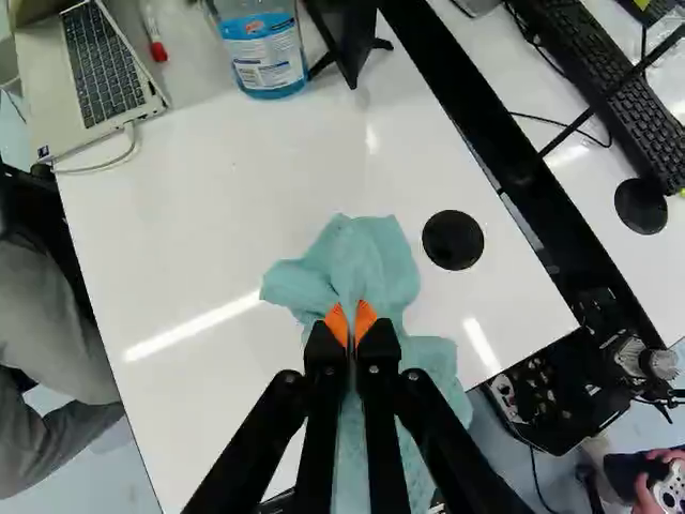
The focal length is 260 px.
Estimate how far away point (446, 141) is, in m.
0.40
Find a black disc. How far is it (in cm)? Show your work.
Position in the image: (453, 238)
Opposite edges: (431, 218), (474, 262)
Apparent size = √((474 − 431)² + (262 − 218)²) = 62 px
Physical size ≈ 8.8 cm
Distance from the camera = focal length × physical size ÷ apparent size = 260 × 8.8 ÷ 62 = 36.9 cm
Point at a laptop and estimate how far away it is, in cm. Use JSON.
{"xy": [91, 77], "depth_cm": 39.6}
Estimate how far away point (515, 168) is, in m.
0.40
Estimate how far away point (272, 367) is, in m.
0.34
